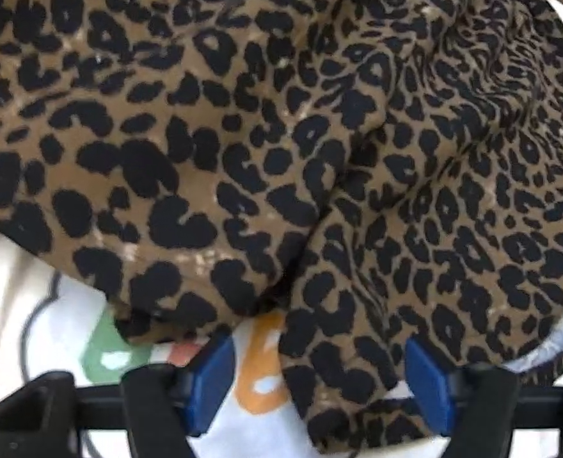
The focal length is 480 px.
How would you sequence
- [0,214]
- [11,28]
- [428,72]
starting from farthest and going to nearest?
1. [428,72]
2. [11,28]
3. [0,214]

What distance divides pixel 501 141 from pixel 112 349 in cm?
27.3

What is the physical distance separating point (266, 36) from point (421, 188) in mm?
120

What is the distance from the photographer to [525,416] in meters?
0.08

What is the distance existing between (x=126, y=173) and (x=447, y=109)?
18.9 centimetres

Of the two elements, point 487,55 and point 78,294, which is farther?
point 487,55

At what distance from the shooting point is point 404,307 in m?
0.24

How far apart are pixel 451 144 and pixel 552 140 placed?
0.480ft

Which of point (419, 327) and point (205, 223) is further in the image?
point (419, 327)

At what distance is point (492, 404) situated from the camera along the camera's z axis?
0.251 ft

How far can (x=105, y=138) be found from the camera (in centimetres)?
17.8

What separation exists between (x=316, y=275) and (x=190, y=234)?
0.05 metres

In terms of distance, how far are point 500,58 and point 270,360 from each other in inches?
11.92

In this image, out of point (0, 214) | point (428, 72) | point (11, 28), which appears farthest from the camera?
point (428, 72)

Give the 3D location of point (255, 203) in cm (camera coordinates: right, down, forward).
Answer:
(-1.1, -1.1, 20.3)

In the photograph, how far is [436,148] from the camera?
0.25 metres

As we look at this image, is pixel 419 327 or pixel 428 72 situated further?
pixel 428 72

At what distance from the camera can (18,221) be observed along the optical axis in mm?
163

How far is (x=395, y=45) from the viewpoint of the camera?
0.854 ft

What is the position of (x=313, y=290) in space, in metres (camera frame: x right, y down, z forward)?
(0.013, 0.025, 0.188)

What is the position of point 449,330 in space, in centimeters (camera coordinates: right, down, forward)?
(9.0, 5.5, 23.9)

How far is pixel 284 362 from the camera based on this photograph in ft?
0.60

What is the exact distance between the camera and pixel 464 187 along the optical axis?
0.28 metres
